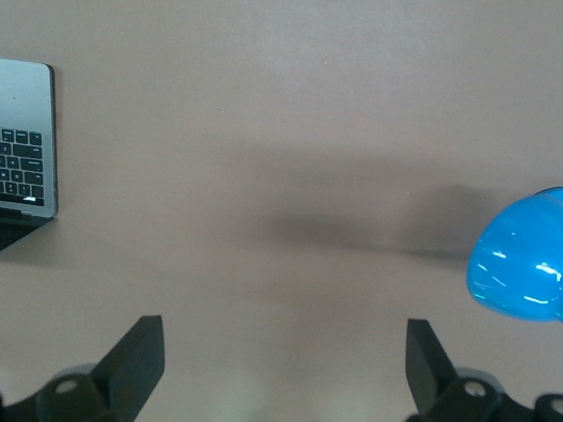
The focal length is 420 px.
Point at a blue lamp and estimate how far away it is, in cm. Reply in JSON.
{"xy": [538, 259], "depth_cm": 31.8}
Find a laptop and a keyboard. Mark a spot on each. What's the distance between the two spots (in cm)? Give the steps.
Laptop: at (13, 111), depth ~ 54.3 cm
Keyboard: at (6, 154), depth ~ 55.8 cm
Difference in the image plane ~ 5.9 cm
Depth difference = 55.8 - 54.3 = 1.5 cm
Distance = sqrt(difference in the image plane**2 + depth difference**2) = sqrt(5.9**2 + 1.5**2) = 6.1 cm
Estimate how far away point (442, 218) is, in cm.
55.8
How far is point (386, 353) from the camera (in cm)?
60.8
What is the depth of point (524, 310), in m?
0.33
